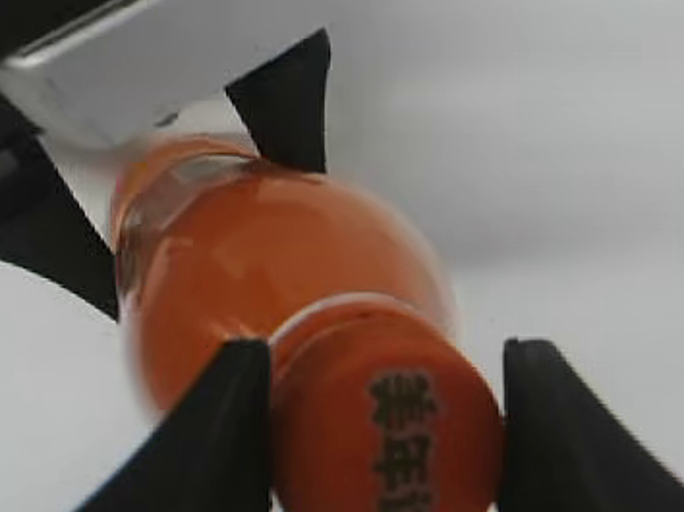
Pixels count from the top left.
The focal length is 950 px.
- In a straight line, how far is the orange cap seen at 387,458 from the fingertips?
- Around 0.4 inches, I'd say.
